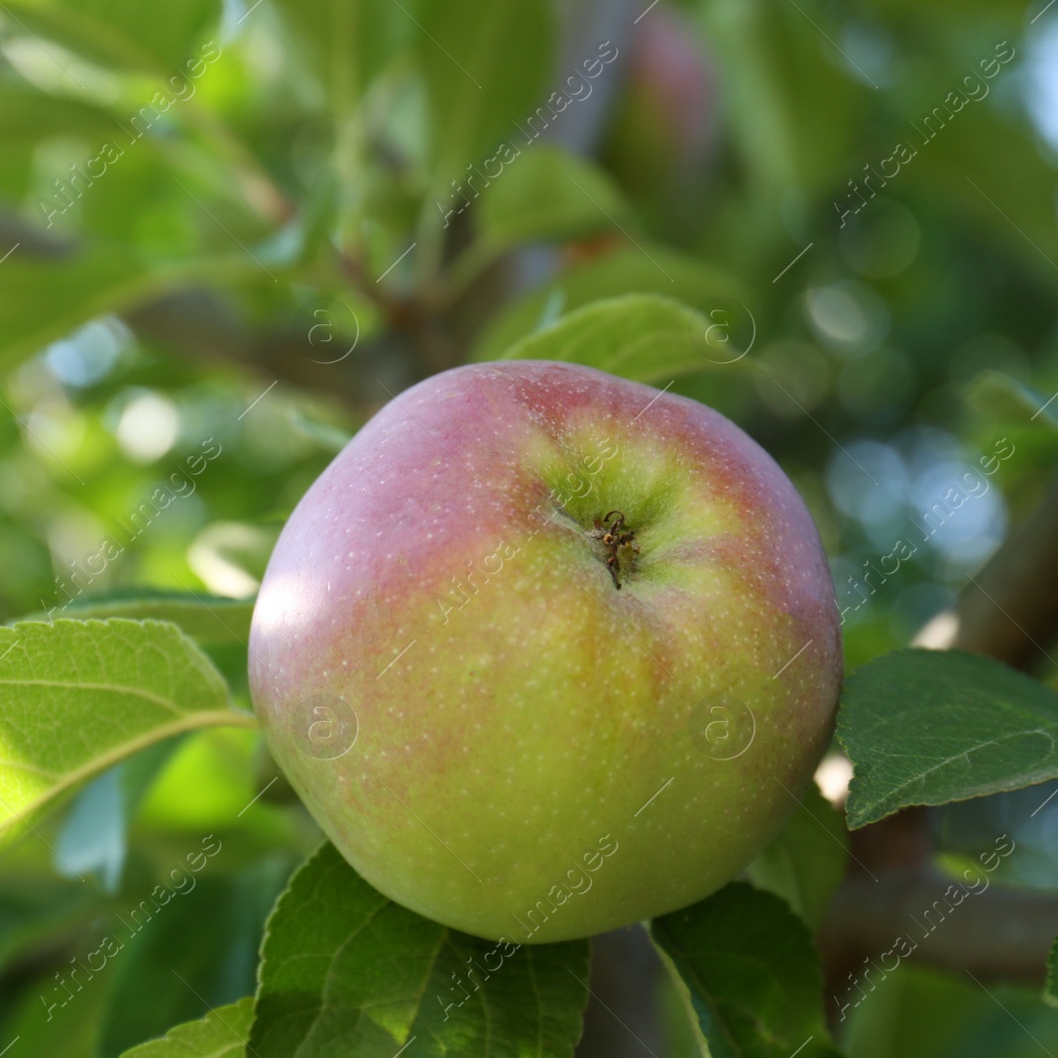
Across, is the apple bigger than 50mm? Yep
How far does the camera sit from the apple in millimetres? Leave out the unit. 228
